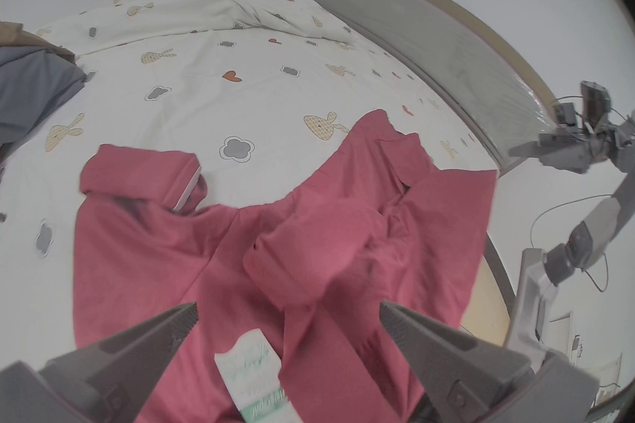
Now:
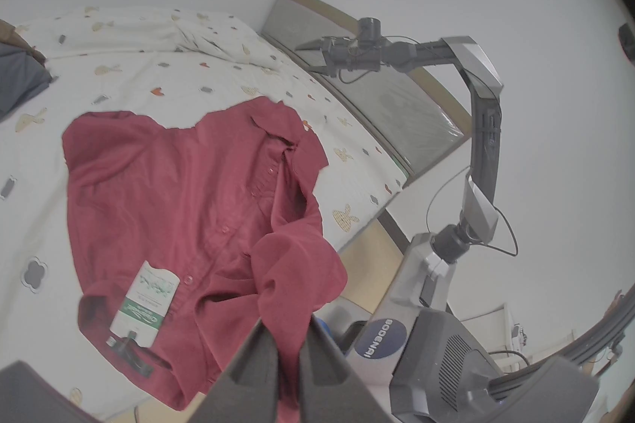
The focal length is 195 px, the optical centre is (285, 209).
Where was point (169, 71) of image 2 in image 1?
[236, 51]
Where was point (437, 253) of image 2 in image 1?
[548, 274]
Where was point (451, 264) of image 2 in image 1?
[557, 287]
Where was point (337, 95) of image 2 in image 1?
[417, 71]
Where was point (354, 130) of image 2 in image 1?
[446, 114]
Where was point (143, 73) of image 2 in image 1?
[205, 55]
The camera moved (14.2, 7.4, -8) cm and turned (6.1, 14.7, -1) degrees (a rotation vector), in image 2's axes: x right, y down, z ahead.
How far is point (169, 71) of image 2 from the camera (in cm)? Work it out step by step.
Match in image 1: (236, 51)
Lens distortion: too large to triangulate
Estimated depth ~ 45.5 cm
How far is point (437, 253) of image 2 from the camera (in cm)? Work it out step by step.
Match in image 1: (548, 274)
Lens distortion: too large to triangulate
Estimated depth ~ 39.3 cm
